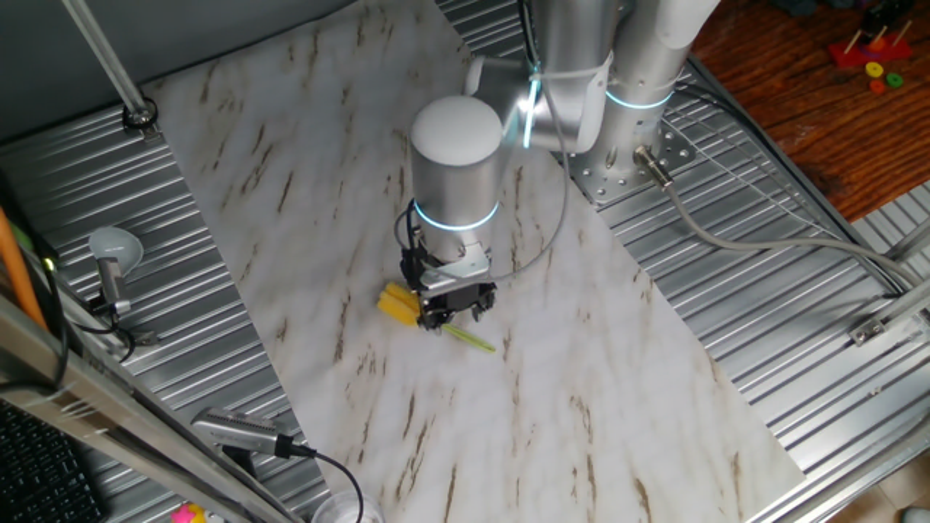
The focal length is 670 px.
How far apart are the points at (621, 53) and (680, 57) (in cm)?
8.7
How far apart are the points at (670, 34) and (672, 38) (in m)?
0.011
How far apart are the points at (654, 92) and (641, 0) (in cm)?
16.6
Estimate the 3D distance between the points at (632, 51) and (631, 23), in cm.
4.1
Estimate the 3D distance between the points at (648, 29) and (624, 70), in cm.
9.0
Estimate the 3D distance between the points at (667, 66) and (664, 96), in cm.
7.8
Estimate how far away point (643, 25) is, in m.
0.954
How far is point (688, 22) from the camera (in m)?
0.924
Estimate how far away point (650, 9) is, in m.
0.921
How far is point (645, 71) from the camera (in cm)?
101.4
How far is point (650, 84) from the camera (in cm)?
103.6
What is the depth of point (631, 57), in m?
1.005
